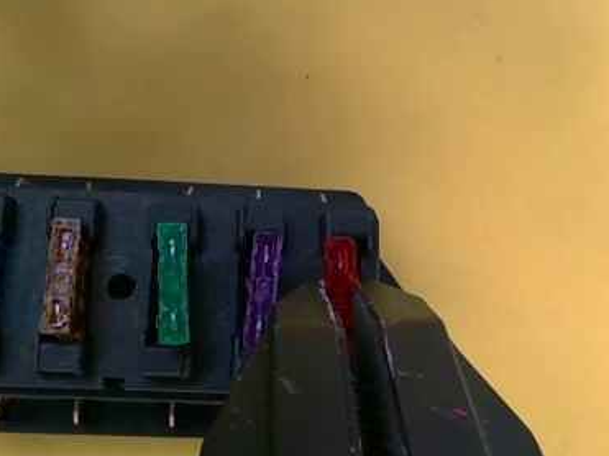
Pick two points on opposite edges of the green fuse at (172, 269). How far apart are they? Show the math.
Real size ≈ 2.1 cm
Opposite edges: (172, 223), (174, 343)
Size in the image = sqrt((174 - 172)^2 + (343 - 223)^2) = 120 px
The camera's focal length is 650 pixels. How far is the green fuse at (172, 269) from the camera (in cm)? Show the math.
Depth = focal length * real size / size in the image = 650 * 2.1 / 120 = 11.4 cm
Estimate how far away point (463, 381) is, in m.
0.071
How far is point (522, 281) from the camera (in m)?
0.145
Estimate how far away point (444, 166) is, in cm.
14.9
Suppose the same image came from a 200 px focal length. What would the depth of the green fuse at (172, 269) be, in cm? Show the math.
Depth = focal length * real size / size in the image = 200 * 2.1 / 120 = 3.5 cm
